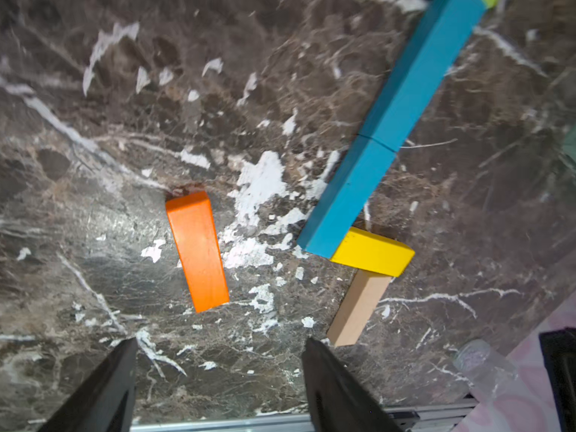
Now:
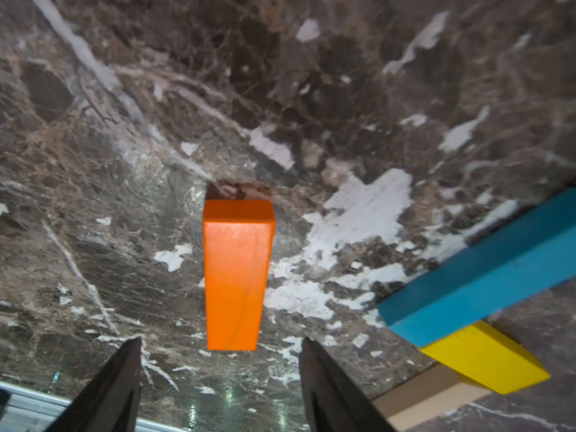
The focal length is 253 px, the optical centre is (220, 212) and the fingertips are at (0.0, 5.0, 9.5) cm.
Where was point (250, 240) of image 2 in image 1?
[198, 216]
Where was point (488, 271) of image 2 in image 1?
[337, 193]
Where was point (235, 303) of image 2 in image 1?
[203, 270]
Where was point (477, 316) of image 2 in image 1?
[349, 224]
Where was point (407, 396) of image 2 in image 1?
[347, 305]
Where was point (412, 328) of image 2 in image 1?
[317, 245]
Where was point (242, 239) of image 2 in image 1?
[193, 217]
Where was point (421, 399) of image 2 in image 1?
[355, 303]
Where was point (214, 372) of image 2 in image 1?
[209, 344]
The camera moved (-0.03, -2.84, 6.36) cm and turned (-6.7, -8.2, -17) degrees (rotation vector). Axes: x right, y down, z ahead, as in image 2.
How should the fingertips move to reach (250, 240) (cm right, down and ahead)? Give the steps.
Same point in image 1: (198, 216)
Lens distortion: small
With the camera's turn undone = (198, 216) rotated by (6.7, 8.2, 17) degrees = (238, 185)
Disparity in y = 185 − 240 = -55 px
Pixels from centre = 185 − 212 = -27 px
Depth = (focal length × move down − pixels from centre × move ahead) ÷ disparity = (253 × (-2.84) − (-27) × 6.36) ÷ (-55) = (-718.52 − (-171.72)) ÷ (-55) = -546.8 ÷ (-55) = 9.9 cm
Right of the camera = (x − centre x) × depth ÷ focal length = (250 − 220) × 9.9 ÷ 253 = 1.2 cm
Down from the camera = (y − centre y) × depth ÷ focal length = (240 − 212) × 9.9 ÷ 253 = 1.1 cm
From the fingertips = (right, down, depth) − fingertips = (1.2, 1.1, 9.9) − (0.0, 5.0, 9.5) = (1.2, -3.9, 0.4) cm
Would closing now pinch that exact spot? no
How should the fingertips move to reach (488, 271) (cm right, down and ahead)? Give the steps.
Same point in image 1: (337, 193)
Lens distortion: small
With the camera's turn undone = (337, 193) rotated by (6.7, 8.2, 17) degrees = (390, 205)
Disparity in x = 390 − 488 = -98 px
Pixels from centre = 390 − 220 = 170 px
Depth = (focal length × move right − pixels from centre × move ahead) ÷ disparity = (253 × (-0.03) − 170 × 6.36) ÷ (-98) = (-7.59 − 1081.2) ÷ (-98) = -1088.79 ÷ (-98) = 11.1 cm
Right of the camera ≈ 11.8 cm
Down from the camera ≈ 2.4 cm
From the fingertips = (right, down, depth) − fingertips = (11.8, 2.4, 11.1) − (0.0, 5.0, 9.5) = (11.8, -2.6, 1.6) cm
Would closing now pinch that exact spot? no
